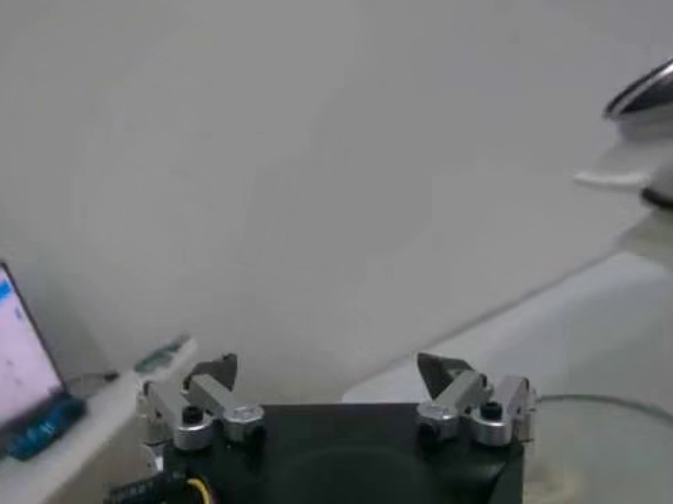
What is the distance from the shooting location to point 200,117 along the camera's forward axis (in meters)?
0.647

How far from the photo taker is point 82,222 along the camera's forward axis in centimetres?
69.3

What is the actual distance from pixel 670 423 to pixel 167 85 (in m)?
0.682

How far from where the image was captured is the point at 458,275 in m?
0.665

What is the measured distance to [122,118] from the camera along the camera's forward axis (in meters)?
0.655

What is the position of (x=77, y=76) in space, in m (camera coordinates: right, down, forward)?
(-0.389, -0.264, 0.646)

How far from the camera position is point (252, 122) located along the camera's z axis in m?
0.643

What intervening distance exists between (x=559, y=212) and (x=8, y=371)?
33.83 inches

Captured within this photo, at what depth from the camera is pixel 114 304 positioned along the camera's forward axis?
2.352ft

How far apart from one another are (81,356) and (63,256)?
176mm

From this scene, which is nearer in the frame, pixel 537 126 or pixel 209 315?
pixel 537 126

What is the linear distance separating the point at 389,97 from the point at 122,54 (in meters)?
0.393

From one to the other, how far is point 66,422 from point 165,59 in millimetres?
494

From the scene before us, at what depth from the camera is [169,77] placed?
639 millimetres

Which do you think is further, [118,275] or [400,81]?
[118,275]

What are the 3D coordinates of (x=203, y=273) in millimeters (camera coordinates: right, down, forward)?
(-210, 33, 695)

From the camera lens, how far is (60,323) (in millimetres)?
731

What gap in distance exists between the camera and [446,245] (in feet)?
2.160

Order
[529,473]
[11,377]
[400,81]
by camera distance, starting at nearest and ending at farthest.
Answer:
[529,473]
[400,81]
[11,377]

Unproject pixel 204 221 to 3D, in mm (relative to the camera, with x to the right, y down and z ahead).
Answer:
(-202, -47, 678)

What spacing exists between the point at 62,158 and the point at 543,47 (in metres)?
0.710

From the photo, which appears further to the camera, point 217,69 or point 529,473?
point 217,69

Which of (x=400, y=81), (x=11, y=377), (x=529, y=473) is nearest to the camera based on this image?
(x=529, y=473)
